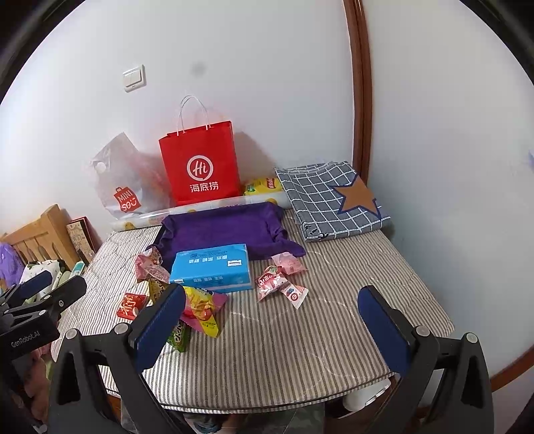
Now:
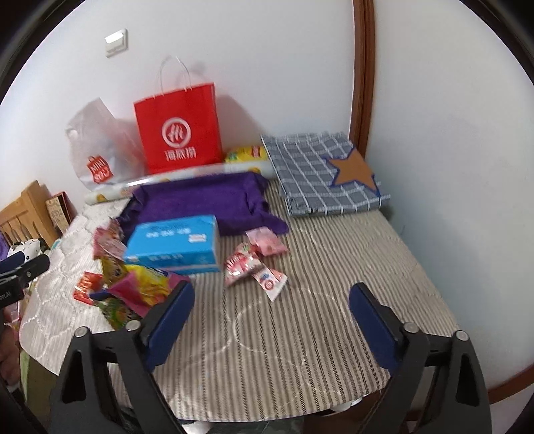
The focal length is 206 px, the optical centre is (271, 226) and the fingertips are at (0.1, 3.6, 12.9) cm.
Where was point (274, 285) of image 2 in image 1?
[298, 297]
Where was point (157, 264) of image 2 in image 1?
[200, 285]
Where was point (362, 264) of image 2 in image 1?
[367, 277]
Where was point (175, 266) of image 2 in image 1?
[215, 286]
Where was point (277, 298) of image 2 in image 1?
[301, 307]
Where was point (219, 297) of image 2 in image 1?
[254, 309]
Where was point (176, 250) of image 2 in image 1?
[217, 273]
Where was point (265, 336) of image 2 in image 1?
[293, 336]
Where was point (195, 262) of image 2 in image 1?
[233, 282]
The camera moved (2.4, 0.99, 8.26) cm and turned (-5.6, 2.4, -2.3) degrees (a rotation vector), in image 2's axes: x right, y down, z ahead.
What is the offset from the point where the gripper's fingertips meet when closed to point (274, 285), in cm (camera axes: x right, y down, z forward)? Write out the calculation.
Same point in image 1: (298, 297)
Lens distortion: too large to triangulate
Depth ≈ 26.4 cm
Right of the camera ≈ 0.5 cm
Down from the camera ≈ 7.8 cm
From the fingertips = (right, down, depth) − fingertips = (0.5, 7.8, 26.4) − (0.1, 3.6, 12.9) = (0.4, 4.2, 13.5) cm
Would closing now pinch that exact spot? no
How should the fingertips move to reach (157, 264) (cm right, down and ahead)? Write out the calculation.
Same point in image 1: (200, 285)
Lens distortion: too large to triangulate
Depth ≈ 28.0 cm
Right of the camera ≈ -17.5 cm
Down from the camera ≈ 5.9 cm
From the fingertips = (right, down, depth) − fingertips = (-17.5, 5.9, 28.0) − (0.1, 3.6, 12.9) = (-17.6, 2.3, 15.1) cm
Would closing now pinch that exact spot? no
